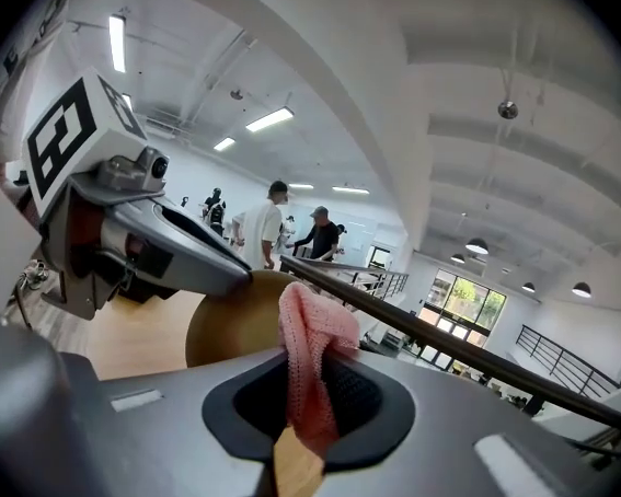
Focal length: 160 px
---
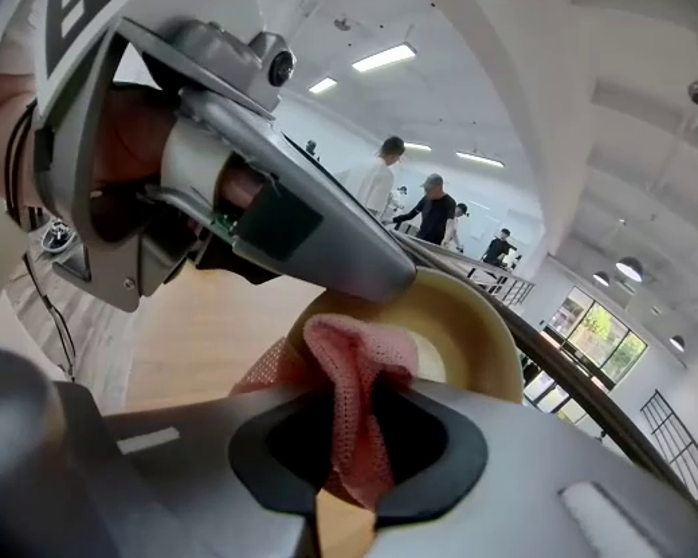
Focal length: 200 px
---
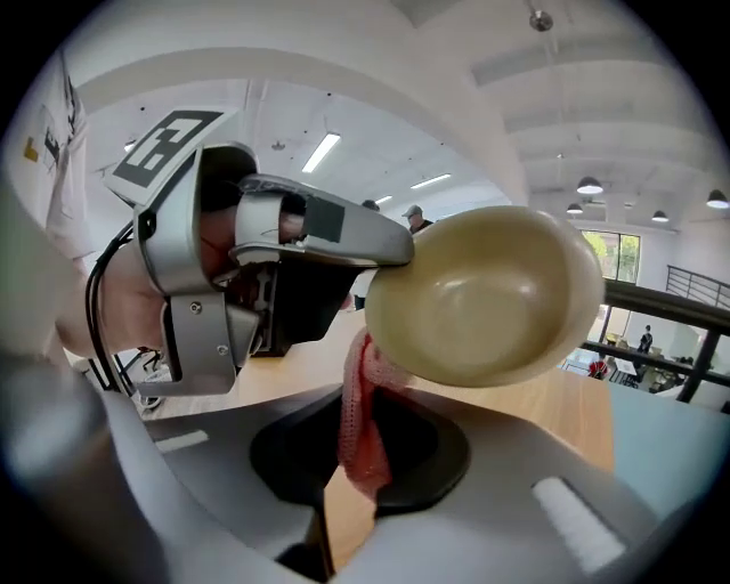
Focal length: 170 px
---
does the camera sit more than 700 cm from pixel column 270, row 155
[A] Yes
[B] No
B
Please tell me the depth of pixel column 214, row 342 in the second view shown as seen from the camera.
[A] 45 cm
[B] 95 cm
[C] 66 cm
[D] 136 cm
A
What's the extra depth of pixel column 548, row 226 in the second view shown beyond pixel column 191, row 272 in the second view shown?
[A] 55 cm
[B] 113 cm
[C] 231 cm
C
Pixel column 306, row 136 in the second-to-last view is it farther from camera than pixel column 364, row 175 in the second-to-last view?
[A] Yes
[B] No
A
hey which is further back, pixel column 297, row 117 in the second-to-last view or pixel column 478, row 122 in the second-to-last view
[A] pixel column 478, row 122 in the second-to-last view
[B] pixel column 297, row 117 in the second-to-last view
B
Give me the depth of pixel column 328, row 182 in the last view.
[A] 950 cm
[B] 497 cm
B
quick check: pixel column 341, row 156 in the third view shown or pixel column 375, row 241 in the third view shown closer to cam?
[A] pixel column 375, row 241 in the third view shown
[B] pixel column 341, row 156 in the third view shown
A
